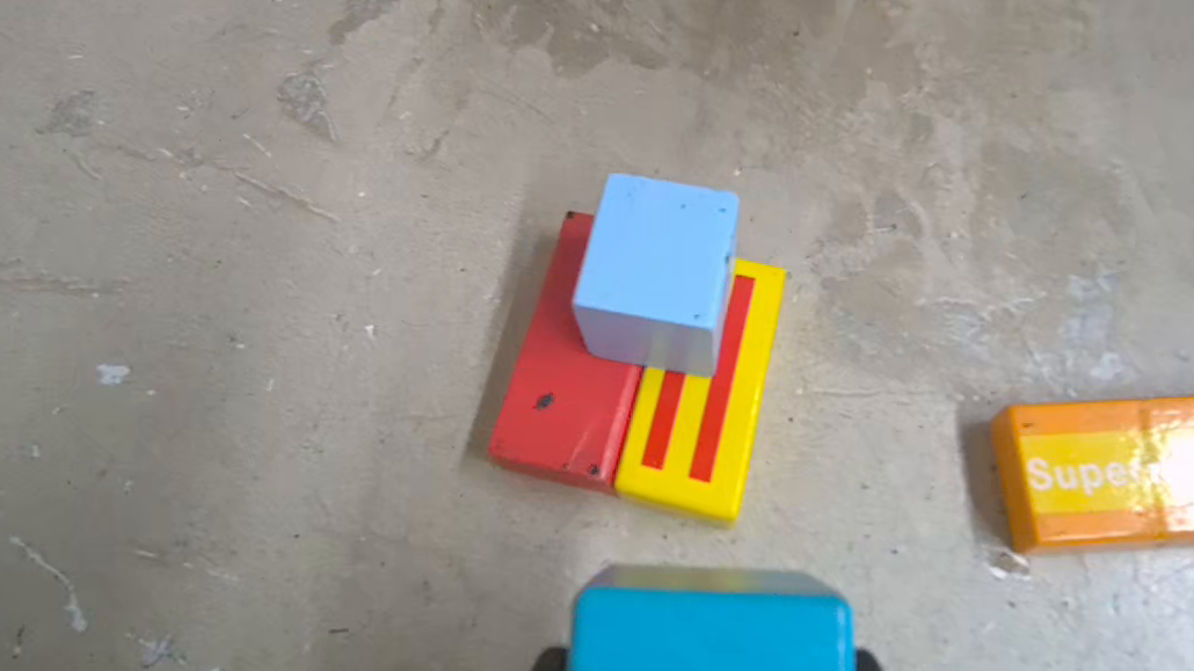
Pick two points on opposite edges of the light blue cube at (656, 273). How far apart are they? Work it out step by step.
Real size ≈ 3.0 cm
Endpoints: (584, 261), (731, 287)
Size in the image = √((731 - 584)² + (287 - 261)²) = 149 px
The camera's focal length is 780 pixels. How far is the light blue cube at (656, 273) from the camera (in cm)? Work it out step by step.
Distance = focal length · real size / size in the image = 780 · 3.0 / 149 = 15.7 cm
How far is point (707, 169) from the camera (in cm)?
22.0
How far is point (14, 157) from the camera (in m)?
0.23
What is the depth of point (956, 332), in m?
0.20
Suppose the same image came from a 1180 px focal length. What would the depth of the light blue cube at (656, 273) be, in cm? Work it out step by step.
Distance = focal length · real size / size in the image = 1180 · 3.0 / 149 = 23.8 cm
